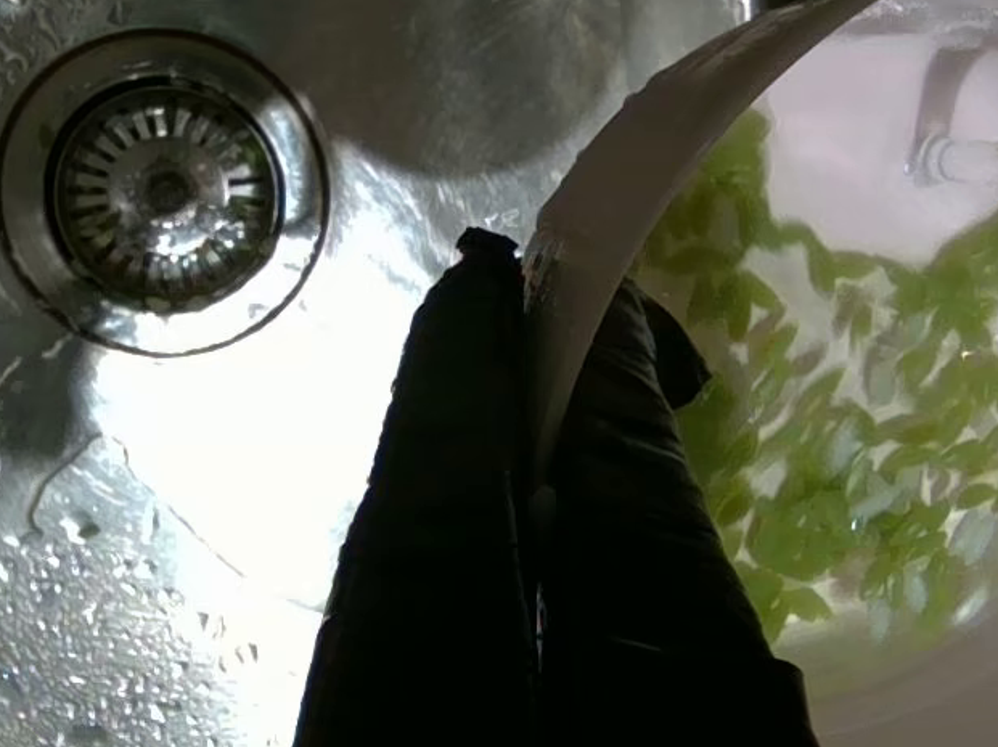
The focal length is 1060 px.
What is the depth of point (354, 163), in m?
0.38
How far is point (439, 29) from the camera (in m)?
0.37
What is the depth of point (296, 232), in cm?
37.8
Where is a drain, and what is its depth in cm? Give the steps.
Location: (161, 191)
Edges: (161, 32), (161, 354)
Apparent size = 354 - 32 = 322 px
True size ~ 11.1 cm
Distance = focal length * true size / apparent size = 1060 * 11.1 / 322 = 36.5 cm
